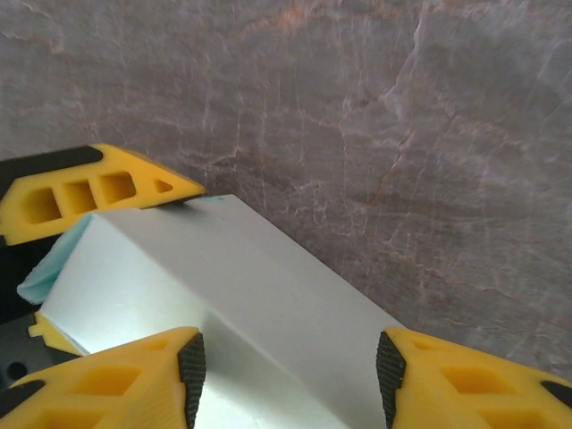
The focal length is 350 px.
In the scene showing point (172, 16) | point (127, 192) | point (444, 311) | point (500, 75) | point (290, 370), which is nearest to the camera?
point (290, 370)

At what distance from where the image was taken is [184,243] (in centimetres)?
11.4

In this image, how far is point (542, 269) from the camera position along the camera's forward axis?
0.155 m

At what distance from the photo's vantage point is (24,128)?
0.793ft

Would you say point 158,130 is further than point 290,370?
Yes

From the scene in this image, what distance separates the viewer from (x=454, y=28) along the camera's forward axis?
0.153 metres

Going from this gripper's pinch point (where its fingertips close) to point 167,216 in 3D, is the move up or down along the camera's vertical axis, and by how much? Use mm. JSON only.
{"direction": "up", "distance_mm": 33}

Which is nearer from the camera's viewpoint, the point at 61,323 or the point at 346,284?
the point at 61,323

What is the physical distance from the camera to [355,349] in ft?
0.390

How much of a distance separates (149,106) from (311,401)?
185 millimetres

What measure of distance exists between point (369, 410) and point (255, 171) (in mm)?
130

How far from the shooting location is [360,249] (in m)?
0.180

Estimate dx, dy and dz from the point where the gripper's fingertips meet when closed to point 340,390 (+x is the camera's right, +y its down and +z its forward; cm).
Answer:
(1.4, 1.4, 0.2)

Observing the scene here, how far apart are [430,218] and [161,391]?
0.461 feet

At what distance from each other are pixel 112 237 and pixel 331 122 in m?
0.117

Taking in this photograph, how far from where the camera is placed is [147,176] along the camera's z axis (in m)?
0.123

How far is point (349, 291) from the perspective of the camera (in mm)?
172

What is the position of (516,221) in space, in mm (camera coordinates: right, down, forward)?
(102, 4, 156)

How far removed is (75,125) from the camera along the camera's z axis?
227 mm

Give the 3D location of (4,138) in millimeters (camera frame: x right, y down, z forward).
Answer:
(-205, -52, 249)

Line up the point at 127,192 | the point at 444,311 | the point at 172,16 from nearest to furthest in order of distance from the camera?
1. the point at 127,192
2. the point at 444,311
3. the point at 172,16

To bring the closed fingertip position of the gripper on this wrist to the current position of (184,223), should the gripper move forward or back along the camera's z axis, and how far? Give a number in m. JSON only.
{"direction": "forward", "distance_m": 0.032}

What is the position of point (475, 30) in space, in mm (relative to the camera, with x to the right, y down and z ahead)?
(81, -79, 150)

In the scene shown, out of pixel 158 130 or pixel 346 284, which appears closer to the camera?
pixel 346 284

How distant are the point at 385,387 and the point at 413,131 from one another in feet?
0.385

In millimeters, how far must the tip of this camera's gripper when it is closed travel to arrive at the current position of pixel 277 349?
5

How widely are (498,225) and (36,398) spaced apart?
172 mm
